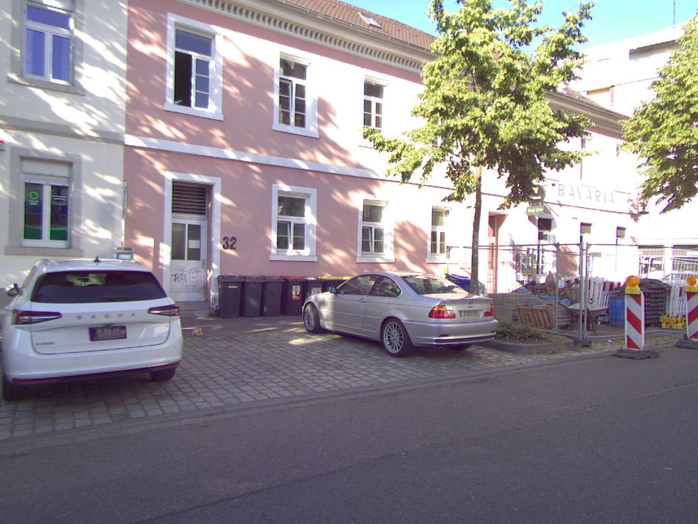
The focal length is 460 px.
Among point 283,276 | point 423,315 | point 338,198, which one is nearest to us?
point 423,315

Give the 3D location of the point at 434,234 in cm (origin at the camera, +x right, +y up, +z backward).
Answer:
(306, 94, -1679)

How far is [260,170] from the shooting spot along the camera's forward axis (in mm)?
12734

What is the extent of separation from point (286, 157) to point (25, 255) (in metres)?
6.93

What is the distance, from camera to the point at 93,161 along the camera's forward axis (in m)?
10.4

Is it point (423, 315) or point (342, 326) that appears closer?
point (423, 315)

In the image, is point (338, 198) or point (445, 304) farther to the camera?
point (338, 198)

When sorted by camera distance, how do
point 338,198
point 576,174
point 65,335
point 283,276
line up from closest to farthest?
point 65,335 < point 283,276 < point 338,198 < point 576,174

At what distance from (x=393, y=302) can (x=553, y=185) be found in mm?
15502

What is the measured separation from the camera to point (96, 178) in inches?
410

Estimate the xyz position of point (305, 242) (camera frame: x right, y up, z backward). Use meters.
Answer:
(-1.33, 0.55, -13.74)

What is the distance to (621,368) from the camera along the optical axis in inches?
289

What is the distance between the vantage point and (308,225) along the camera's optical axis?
13.7 metres

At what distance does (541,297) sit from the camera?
11.5 metres

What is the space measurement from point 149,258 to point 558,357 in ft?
30.1

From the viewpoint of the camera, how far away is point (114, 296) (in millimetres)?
4561

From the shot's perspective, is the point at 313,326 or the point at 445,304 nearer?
the point at 445,304

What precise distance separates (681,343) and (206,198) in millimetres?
11613

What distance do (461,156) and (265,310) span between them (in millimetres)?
6191

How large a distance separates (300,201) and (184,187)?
11.7ft

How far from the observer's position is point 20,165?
9677 millimetres

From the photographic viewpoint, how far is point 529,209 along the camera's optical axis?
61.9 ft

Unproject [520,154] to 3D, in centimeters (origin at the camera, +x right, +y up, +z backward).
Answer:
(374, 226, -1028)
